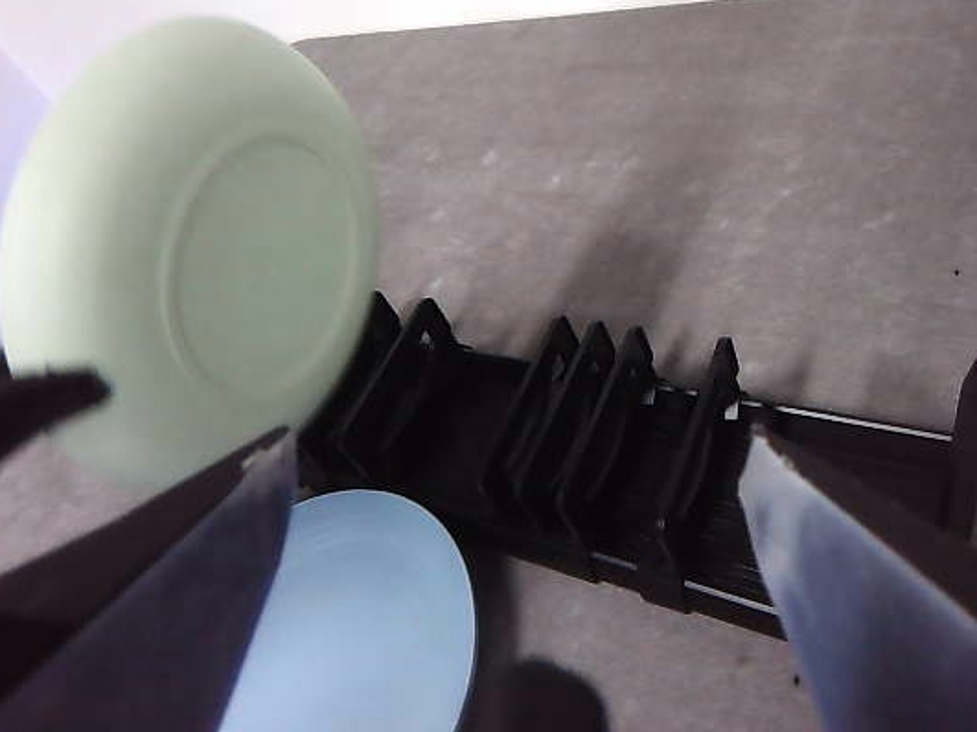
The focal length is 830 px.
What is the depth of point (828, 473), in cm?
11.3
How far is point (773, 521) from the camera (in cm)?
11.8
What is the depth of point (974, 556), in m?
0.091
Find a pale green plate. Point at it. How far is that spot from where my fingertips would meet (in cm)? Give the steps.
Where the fingertips would meet: at (521, 447), depth: about 13.4 cm
Pale green plate: at (190, 227), depth: about 32.6 cm
Forward = object depth - fingertip depth = 32.6 - 13.4 = 19.2 cm
Right of the fingertips: about -13.0 cm
Down from the fingertips: about -5.0 cm
Straight-line distance = sqrt(forward^2 + right^2 + down^2) = sqrt(19.2^2 + (-13.0)^2 + (-5.0)^2) = 23.7 cm
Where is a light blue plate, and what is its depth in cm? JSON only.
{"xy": [363, 644], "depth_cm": 45.5}
